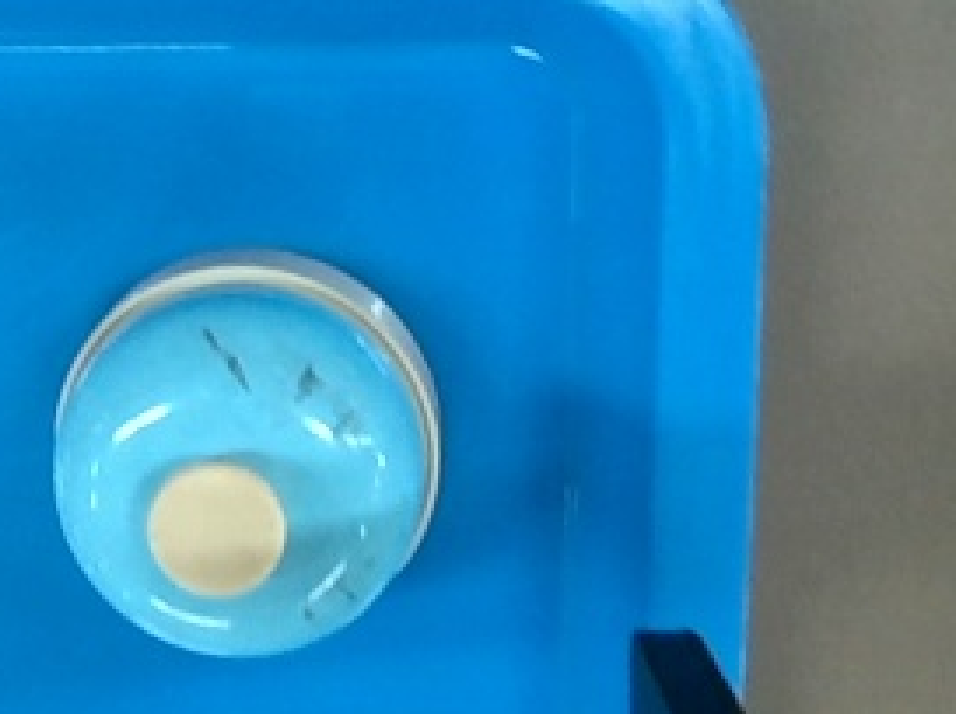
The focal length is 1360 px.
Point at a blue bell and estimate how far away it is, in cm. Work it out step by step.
Pixel: (246, 449)
Edges: (246, 253), (246, 656)
Apparent size = 656 - 253 = 403 px
Actual size ≈ 6.2 cm
Depth = focal length × actual size / apparent size = 1360 × 6.2 / 403 = 20.9 cm
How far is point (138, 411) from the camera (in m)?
0.200
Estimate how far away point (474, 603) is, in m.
0.234
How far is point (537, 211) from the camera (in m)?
0.224
